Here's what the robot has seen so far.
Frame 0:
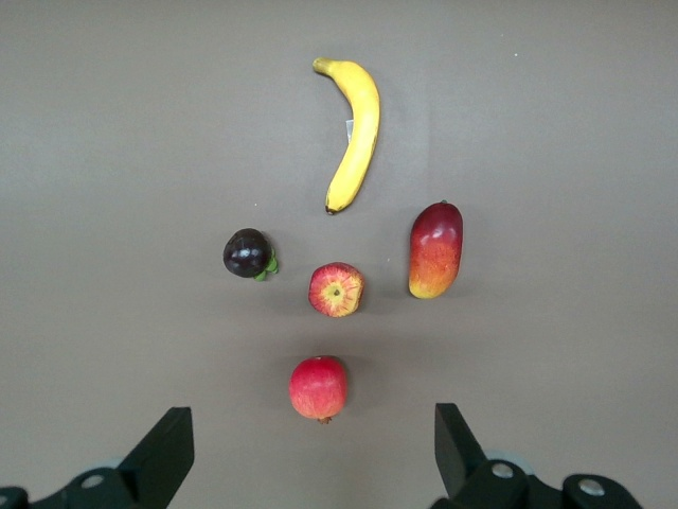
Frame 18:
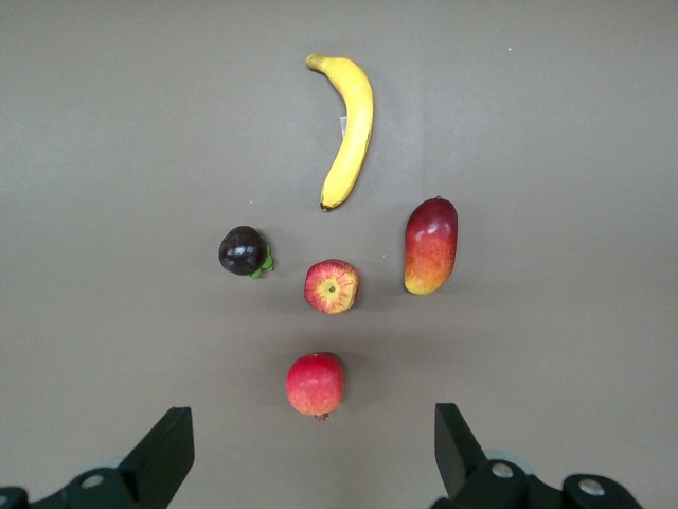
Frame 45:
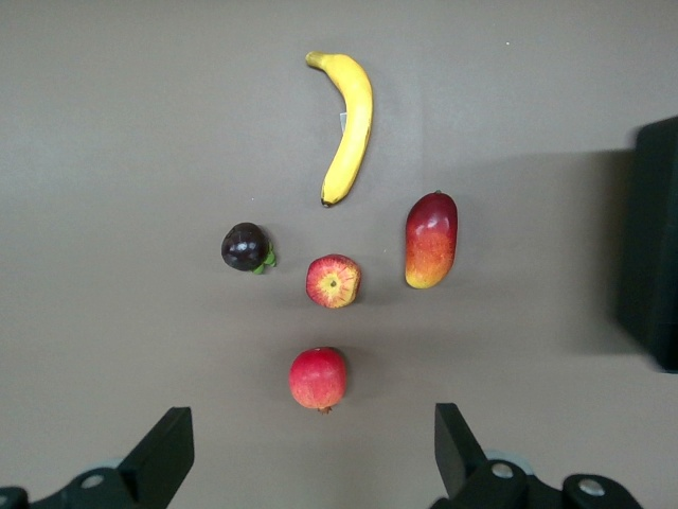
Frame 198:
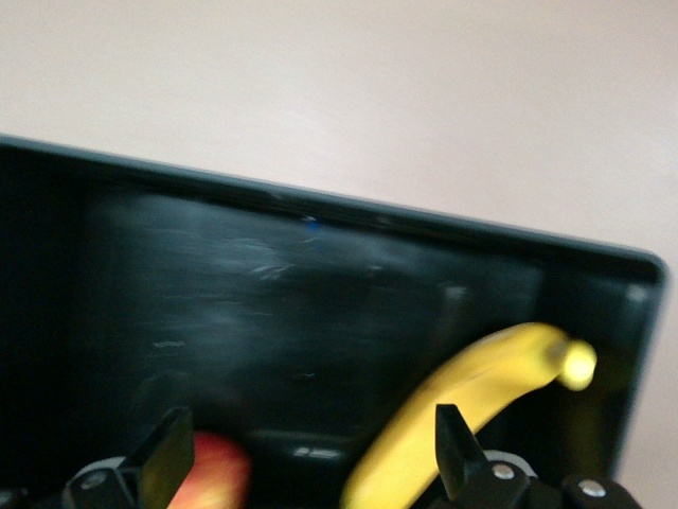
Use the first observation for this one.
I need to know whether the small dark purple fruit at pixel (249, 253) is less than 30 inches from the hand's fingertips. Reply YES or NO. YES
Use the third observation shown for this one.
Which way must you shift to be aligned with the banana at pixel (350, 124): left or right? right
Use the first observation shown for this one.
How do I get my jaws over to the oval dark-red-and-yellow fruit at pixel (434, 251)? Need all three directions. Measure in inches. 4.7 inches right; 1.7 inches up; 12.8 inches forward
